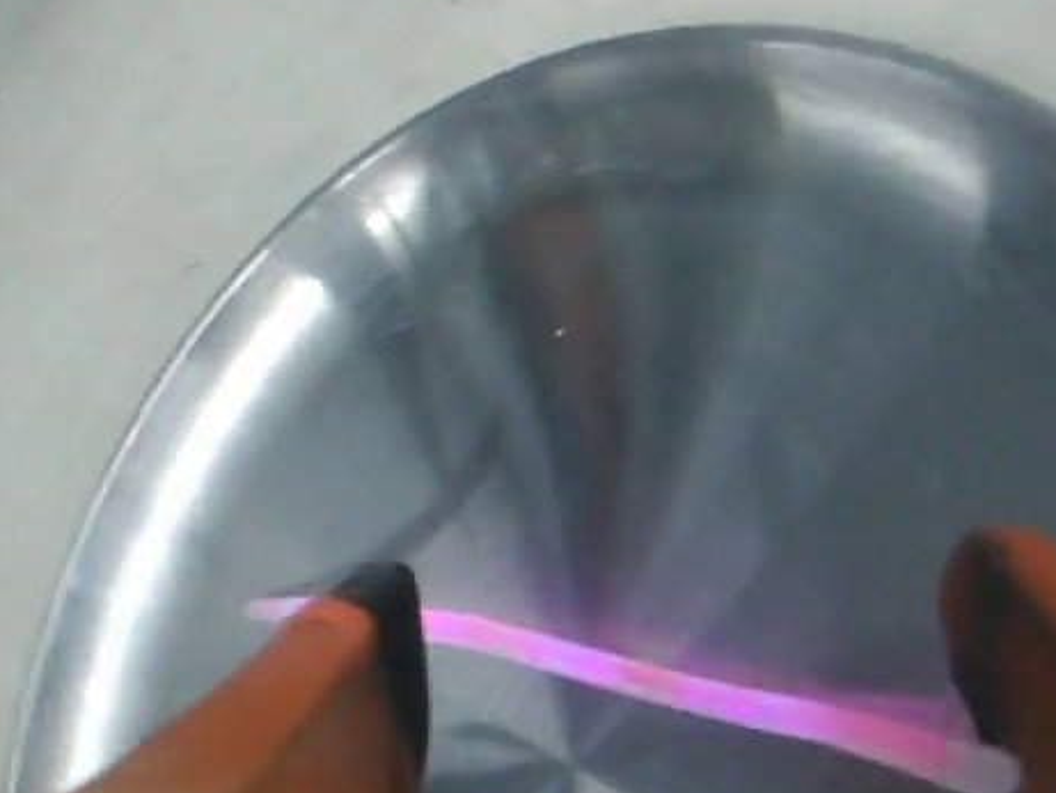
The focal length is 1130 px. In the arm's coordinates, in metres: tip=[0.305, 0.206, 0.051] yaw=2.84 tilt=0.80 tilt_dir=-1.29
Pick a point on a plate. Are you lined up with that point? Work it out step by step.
Plate: at (873, 241)
Spot straight below the gripper: (858, 652)
Gap right in the image: about 0.005 m
Gap up in the image: about 0.061 m
Image right, in the arm's axes = (cos(yaw), sin(yaw)) = (cos(2.84), sin(2.84)) = (-0.955, 0.297)
Image up, in the arm's axes = (-sin(yaw), cos(yaw)) = (-0.297, -0.955)
Move = gap right * image right + gap up * image up = 0.005 * (-0.955, 0.297) + 0.061 * (-0.297, -0.955) = (-0.023, -0.057) m
New position = tip + move = (0.305, 0.206) + (-0.023, -0.057) = (0.282, 0.149) m
Distance to move = sqrt((-0.023)^2 + (-0.057)^2) = 0.061 m
Lined up (within 0.02 m)? 0.061 >= 0.02, so no
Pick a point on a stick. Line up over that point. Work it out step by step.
Stick: at (713, 691)
Spot straight below the gripper: (858, 652)
Gap right in the image: about -0.023 m
Gap up in the image: about -0.005 m
Image right, in the arm's axes = (cos(yaw), sin(yaw)) = (cos(2.84), sin(2.84)) = (-0.955, 0.297)
Image up, in the arm's axes = (-sin(yaw), cos(yaw)) = (-0.297, -0.955)
Move = gap right * image right + gap up * image up = -0.023 * (-0.955, 0.297) + (-0.005) * (-0.297, -0.955) = (0.023, -0.002) m
New position = tip + move = (0.305, 0.206) + (0.023, -0.002) = (0.328, 0.204) m
Distance to move = sqrt(0.023^2 + (-0.002)^2) = 0.023 m
Lined up before the move (within 0.02 m)? 0.023 >= 0.02, so no
